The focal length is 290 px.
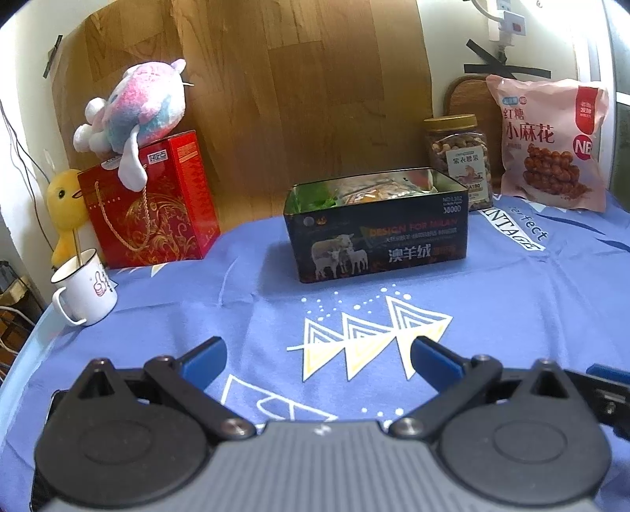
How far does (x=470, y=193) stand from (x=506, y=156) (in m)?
0.138

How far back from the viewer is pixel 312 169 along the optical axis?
0.503 m

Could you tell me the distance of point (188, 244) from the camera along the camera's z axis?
16.87 inches

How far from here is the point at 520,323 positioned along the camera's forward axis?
222 millimetres

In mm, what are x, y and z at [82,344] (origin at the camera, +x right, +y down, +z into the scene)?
(-328, 100, 292)

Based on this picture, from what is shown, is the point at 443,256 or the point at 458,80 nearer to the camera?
the point at 443,256

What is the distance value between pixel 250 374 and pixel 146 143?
0.354 meters

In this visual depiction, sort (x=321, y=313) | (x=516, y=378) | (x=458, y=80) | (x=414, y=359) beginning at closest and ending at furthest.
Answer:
(x=516, y=378)
(x=414, y=359)
(x=321, y=313)
(x=458, y=80)

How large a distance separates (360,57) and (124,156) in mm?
394

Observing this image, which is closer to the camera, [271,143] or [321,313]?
[321,313]

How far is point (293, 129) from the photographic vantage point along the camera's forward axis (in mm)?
458

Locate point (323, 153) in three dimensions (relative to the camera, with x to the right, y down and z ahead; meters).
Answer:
(0.003, -0.207, 0.487)

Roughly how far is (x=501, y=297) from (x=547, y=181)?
0.299 meters

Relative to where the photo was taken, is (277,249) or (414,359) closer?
(414,359)

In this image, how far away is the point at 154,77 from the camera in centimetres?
30.3

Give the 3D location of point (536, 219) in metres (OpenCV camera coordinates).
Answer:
(0.322, -0.078, 0.351)

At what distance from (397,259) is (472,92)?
374mm

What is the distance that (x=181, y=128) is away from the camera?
0.440 m

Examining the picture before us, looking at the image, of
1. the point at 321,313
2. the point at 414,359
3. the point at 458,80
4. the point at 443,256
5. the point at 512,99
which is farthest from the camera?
the point at 458,80

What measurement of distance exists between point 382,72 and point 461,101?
0.154 m

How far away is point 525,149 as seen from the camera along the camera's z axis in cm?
38.4

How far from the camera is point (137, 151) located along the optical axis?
316 mm

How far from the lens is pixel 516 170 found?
42.4 cm
